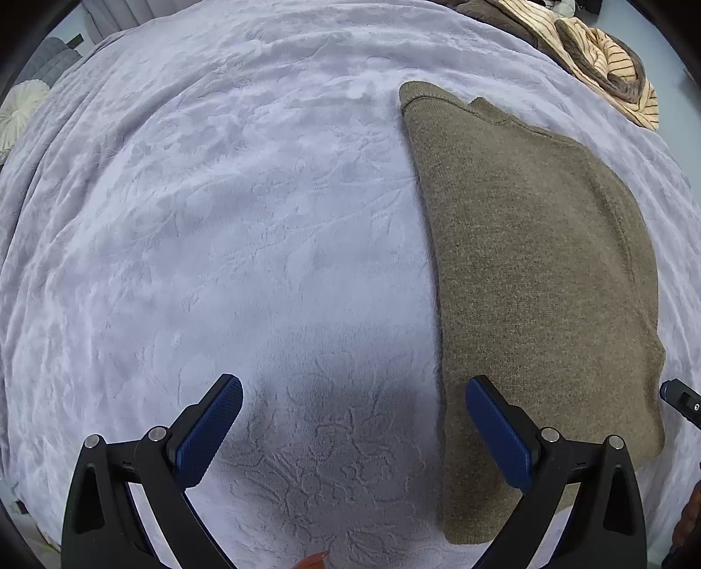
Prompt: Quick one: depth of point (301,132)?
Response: 0.175 m.

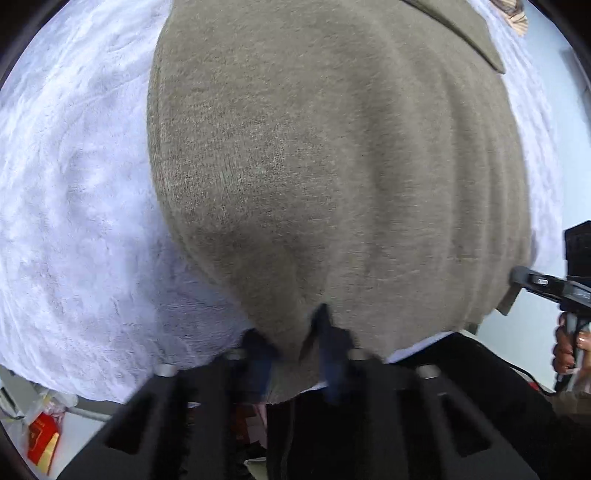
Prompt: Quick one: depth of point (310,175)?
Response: 0.091 m.

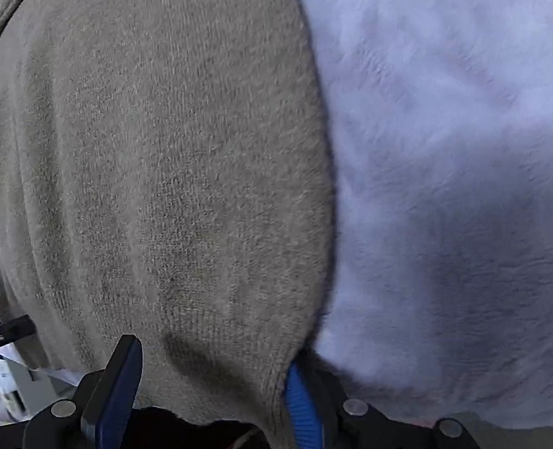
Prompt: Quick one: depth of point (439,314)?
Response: 0.078 m.

